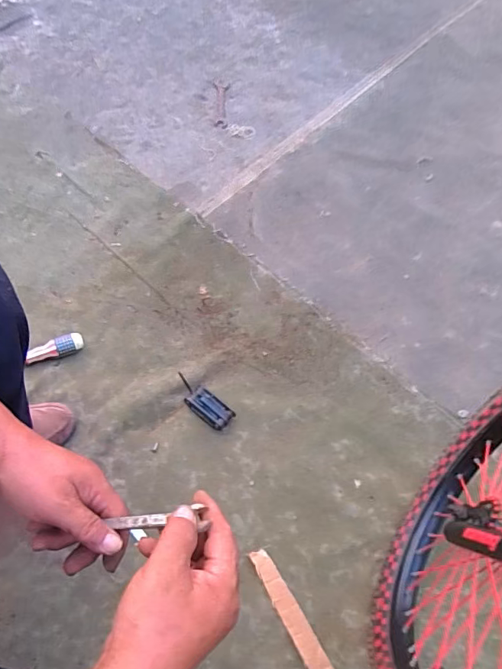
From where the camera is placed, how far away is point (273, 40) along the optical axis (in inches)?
54.66

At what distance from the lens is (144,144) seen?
1.15 meters

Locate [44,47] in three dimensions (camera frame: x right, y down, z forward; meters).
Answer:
(-0.534, -0.706, 1.267)

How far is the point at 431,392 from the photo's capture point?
98.4 centimetres

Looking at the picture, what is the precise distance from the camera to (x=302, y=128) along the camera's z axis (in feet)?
4.08

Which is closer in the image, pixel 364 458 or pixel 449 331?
pixel 364 458

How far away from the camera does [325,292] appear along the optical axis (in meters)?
1.04

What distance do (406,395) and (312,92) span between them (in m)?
0.77

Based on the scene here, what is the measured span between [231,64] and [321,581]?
3.915 ft

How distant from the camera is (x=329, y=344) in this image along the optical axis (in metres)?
0.99

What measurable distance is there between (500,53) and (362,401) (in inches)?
39.77

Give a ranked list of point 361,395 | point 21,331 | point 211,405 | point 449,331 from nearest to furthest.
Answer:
1. point 21,331
2. point 211,405
3. point 361,395
4. point 449,331

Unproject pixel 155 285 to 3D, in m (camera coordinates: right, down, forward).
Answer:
(-0.201, -0.089, 0.982)

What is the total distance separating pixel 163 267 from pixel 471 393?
634mm

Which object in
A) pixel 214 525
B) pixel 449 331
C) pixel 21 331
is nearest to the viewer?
pixel 214 525

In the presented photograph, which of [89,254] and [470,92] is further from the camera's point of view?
[470,92]

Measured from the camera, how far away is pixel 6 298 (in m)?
0.43

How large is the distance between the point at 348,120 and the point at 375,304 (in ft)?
1.58

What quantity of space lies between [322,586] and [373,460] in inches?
9.55

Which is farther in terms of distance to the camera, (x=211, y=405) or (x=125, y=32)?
(x=125, y=32)

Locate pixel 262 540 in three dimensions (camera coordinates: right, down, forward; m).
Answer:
(0.016, 0.349, 0.776)

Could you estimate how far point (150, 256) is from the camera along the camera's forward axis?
1010mm

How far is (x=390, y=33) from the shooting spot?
1.44m
